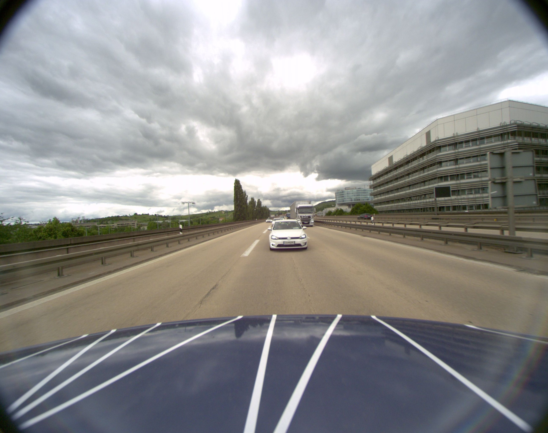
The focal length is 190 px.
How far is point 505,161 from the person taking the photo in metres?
6.07

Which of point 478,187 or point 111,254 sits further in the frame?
point 478,187

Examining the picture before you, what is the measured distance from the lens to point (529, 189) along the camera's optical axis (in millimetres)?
6252

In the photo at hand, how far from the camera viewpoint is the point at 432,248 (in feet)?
26.7

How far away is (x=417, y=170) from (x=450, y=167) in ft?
41.4

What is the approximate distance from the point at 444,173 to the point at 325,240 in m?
61.0

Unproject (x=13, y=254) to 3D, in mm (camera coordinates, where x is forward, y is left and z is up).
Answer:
(5104, 6928, -955)

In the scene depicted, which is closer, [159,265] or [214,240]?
[159,265]

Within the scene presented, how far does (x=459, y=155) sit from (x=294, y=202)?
52110mm

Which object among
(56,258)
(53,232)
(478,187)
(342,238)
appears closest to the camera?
(56,258)

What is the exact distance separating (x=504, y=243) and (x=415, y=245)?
129 inches

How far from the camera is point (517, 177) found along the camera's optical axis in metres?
6.25

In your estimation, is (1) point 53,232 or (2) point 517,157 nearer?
(2) point 517,157

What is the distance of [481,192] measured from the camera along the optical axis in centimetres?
5034

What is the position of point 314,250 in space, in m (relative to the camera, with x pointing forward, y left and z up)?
(9.13, -1.88, -1.52)

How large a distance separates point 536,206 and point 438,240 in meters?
3.46

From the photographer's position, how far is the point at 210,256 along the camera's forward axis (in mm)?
8675

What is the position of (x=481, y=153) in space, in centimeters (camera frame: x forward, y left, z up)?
(4917, -5263, 1665)

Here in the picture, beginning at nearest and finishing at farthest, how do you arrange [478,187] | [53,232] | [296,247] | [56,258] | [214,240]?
[56,258] < [296,247] < [214,240] < [53,232] < [478,187]

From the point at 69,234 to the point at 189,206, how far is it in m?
24.2

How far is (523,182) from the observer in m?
6.25

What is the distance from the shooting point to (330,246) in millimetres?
10174

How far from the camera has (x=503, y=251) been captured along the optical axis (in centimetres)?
654
